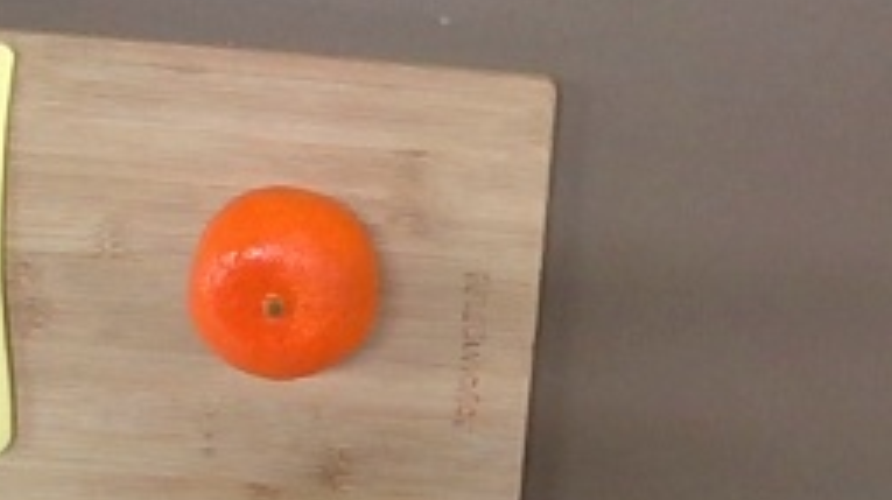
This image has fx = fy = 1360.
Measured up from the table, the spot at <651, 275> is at 0.0 cm.
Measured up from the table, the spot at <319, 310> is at 6.8 cm.
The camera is 57.4 cm above the table.
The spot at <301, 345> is 6.7 cm above the table.
